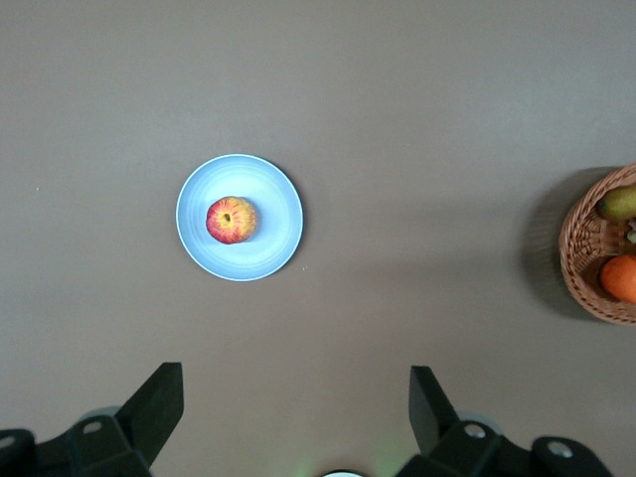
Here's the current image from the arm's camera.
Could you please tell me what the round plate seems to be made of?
Smooth plastic, it seems

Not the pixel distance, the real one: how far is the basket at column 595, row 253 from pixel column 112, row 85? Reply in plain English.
The segment joining the basket at column 595, row 253 and pixel column 112, row 85 has a length of 79.7 cm.

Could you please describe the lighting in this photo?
The lighting is fairly soft and somewhat dim, with a noticeable shadow to the left of the container at the right edge.

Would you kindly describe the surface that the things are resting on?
A plain, smooth greyish surface

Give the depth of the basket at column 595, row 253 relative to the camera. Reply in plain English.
From where the picture was taken, the basket at column 595, row 253 is about 59.7 cm away.

